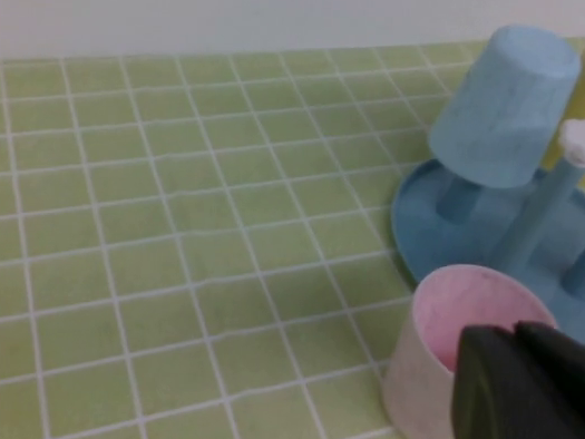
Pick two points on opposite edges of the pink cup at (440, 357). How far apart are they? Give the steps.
Actual span ~ 10.4 cm
Opposite edges: (388, 416), (511, 279)
Span in pixels = sqrt((511 - 388)**2 + (416 - 279)**2) = 184 px
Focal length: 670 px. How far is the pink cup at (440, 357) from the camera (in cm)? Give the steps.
Distance = focal length * actual span / span in pixels = 670 * 10.4 / 184 = 37.9 cm
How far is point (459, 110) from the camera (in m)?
0.470
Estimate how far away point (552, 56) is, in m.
0.433
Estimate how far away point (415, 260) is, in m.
0.503
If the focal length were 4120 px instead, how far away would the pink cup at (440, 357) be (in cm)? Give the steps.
Distance = focal length * actual span / span in pixels = 4120 * 10.4 / 184 = 232.9 cm
